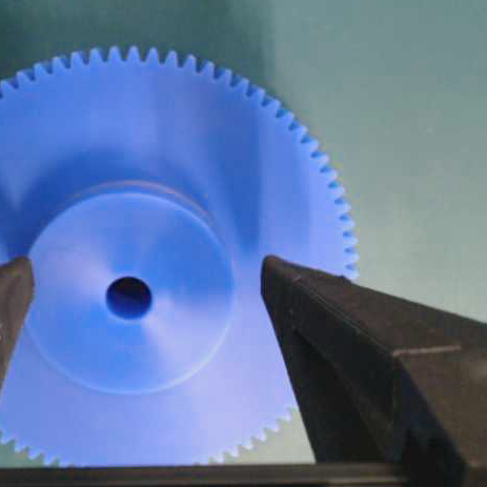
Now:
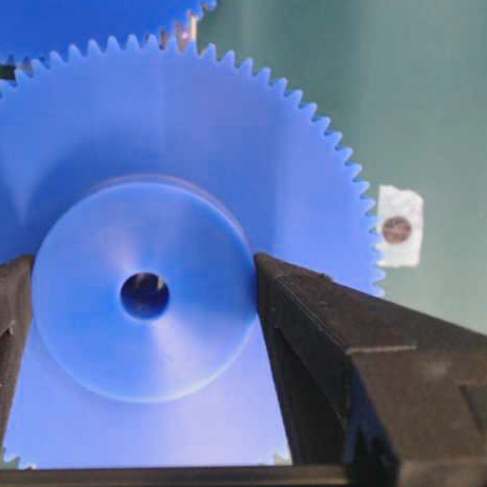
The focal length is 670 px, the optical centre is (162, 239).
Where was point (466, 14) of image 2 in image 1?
out of view
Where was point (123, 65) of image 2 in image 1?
moved
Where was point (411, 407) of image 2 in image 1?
on the gripper
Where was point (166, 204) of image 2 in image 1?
moved
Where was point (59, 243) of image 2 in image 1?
moved
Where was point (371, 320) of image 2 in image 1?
on the gripper
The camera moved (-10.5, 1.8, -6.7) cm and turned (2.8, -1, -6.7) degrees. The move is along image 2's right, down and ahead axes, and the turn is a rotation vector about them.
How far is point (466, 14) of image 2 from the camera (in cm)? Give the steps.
In image 1: out of view, so can't triangulate
Estimated depth ≈ 24.7 cm
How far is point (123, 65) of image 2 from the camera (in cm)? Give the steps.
In image 1: it moved, so can't triangulate
Estimated depth ≈ 15.8 cm
